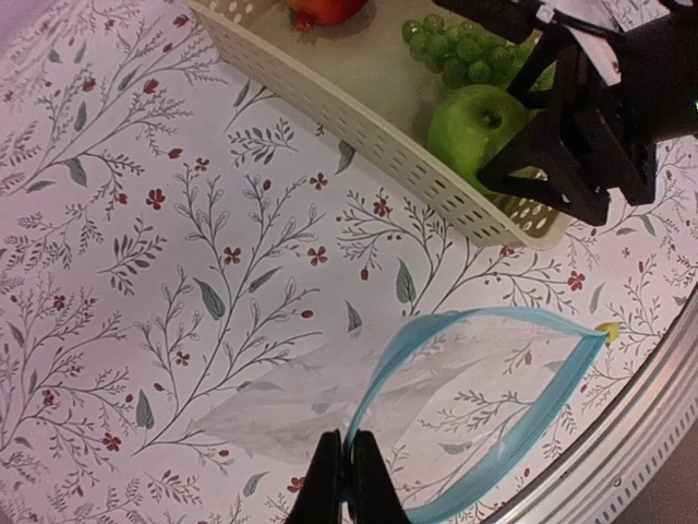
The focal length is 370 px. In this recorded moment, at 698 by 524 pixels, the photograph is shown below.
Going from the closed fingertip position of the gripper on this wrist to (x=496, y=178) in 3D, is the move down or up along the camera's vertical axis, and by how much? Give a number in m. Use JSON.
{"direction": "up", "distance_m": 0.096}

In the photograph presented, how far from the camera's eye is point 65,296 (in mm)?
253

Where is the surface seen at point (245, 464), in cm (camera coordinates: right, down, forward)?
(-7.7, 15.9, 24.9)

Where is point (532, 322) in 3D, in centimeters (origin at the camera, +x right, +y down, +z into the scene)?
(14.8, 5.2, 26.7)

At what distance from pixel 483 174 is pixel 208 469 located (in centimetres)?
29.0

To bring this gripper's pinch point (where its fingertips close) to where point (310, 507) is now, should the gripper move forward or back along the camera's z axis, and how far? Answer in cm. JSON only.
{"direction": "back", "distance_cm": 3.4}

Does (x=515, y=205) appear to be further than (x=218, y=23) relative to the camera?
Yes

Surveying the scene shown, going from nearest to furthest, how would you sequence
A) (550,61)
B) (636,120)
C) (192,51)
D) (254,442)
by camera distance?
(636,120) → (550,61) → (254,442) → (192,51)

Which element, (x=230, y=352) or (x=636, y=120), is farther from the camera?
(x=230, y=352)

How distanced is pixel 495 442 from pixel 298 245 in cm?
22.1

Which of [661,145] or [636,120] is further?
[661,145]

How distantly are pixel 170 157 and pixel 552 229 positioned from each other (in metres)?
0.275

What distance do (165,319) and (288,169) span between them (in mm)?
146

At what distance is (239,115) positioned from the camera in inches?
10.68

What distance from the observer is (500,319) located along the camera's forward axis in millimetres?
267

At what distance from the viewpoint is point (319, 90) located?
0.655 ft

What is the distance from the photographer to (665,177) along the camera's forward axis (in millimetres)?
288

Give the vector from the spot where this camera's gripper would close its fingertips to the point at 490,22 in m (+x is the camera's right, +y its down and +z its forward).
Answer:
(0.062, -0.153, 0.037)

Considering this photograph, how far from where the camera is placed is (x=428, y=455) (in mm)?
255

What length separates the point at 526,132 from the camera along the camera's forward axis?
15.4 cm

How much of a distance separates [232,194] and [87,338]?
172 millimetres

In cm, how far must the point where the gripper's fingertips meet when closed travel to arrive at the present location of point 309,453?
18.7

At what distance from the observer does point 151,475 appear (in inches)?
9.59

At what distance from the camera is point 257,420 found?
253 mm

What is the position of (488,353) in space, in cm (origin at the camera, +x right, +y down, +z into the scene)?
(10.9, 7.3, 26.4)

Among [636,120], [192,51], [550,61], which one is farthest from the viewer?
[192,51]

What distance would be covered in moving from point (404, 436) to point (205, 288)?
0.604 feet
